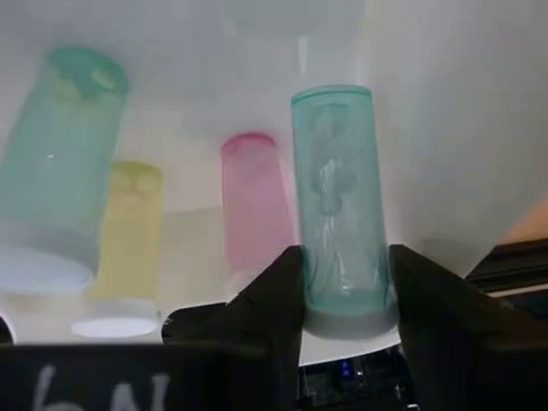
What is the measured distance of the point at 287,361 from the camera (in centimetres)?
7.9

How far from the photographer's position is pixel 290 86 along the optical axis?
13.1cm

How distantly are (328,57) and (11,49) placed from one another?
0.09 m

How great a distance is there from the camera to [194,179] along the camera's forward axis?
0.561ft

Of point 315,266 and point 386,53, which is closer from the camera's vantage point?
point 315,266

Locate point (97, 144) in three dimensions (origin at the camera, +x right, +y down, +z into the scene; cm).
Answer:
(-5.0, -1.8, 11.1)

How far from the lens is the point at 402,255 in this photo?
95 millimetres

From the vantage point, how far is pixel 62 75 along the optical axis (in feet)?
0.36

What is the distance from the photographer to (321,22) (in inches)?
4.36

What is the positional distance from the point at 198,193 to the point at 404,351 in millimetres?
123

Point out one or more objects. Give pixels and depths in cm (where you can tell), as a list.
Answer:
- translucent teal cylindrical bottle [340,206]: 9.4 cm
- pale green bottle [50,171]

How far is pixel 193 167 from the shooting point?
0.537ft

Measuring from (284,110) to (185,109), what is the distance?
36 mm

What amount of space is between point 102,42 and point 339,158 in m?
0.08

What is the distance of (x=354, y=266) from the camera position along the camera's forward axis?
0.296 feet

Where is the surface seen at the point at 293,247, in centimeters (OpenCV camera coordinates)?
(0.6, 1.2, 11.0)

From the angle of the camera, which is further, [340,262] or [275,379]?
[340,262]

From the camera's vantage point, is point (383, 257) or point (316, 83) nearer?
point (383, 257)
